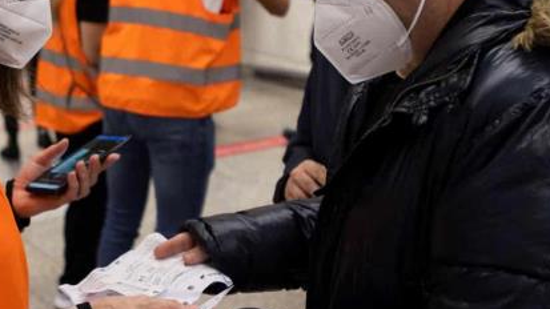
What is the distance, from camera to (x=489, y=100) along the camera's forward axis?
3.22 feet

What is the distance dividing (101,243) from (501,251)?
92.3 inches

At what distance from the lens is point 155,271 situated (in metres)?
1.39

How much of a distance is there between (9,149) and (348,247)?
15.8ft

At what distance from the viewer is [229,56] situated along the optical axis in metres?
3.05

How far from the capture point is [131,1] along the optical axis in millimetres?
2941

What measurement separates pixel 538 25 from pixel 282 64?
7.26 meters

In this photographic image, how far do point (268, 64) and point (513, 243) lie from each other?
7533 millimetres

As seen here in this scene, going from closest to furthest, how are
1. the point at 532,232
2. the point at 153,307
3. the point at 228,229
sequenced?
the point at 532,232 < the point at 153,307 < the point at 228,229

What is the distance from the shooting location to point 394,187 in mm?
1056

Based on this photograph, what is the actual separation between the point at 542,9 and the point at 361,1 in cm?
24

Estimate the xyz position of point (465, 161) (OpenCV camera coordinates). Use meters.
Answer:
(0.21, 0.01, 0.98)

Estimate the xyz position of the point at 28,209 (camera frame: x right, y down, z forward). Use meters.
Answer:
(-0.50, 0.11, 1.67)

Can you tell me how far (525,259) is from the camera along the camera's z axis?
92 centimetres

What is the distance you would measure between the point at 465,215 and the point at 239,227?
0.55m

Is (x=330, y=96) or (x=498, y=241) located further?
(x=330, y=96)

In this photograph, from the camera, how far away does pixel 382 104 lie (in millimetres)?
1263

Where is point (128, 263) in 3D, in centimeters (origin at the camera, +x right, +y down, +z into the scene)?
(-25, 18, 142)

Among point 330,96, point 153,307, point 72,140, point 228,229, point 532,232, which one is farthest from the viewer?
point 72,140

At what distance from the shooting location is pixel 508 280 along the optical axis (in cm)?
92

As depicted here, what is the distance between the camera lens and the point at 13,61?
1.36m

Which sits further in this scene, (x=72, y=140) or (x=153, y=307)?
(x=72, y=140)

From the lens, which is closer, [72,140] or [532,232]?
[532,232]
